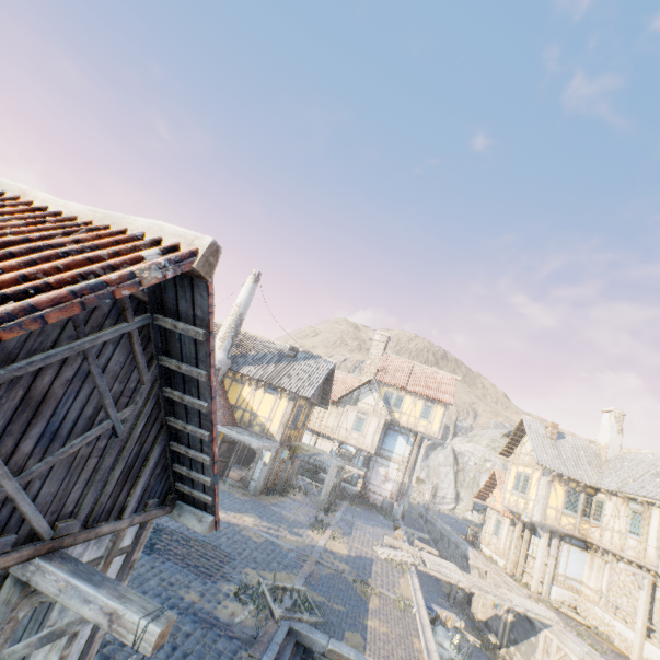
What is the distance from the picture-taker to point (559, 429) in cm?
2324

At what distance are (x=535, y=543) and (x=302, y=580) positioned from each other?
18.9 m

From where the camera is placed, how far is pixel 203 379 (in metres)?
3.72

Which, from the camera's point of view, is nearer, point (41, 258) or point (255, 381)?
point (41, 258)

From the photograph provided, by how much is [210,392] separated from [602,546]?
2449cm

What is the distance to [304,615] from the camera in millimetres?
8992

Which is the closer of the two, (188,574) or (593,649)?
(188,574)

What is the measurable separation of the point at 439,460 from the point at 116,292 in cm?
6785

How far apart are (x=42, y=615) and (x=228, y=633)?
13.8ft

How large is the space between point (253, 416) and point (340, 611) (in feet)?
38.1

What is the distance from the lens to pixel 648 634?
15418 millimetres

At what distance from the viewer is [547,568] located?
19852 mm

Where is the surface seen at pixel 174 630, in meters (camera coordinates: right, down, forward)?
(-3.18, 6.19, 7.10)

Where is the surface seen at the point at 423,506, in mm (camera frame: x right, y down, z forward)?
(10207, 19426, 37842)

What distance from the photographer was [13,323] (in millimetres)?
1801

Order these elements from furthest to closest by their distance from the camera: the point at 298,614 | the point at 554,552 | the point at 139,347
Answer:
the point at 554,552 > the point at 298,614 > the point at 139,347

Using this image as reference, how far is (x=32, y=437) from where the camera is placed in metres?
2.77

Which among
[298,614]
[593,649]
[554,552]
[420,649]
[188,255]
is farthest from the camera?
[554,552]

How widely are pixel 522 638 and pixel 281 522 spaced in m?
14.1

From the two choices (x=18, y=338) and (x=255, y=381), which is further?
(x=255, y=381)

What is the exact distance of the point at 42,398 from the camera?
108 inches

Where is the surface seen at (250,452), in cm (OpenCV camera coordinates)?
(-580, 900, 2538)

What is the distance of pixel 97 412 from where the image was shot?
10.9 feet
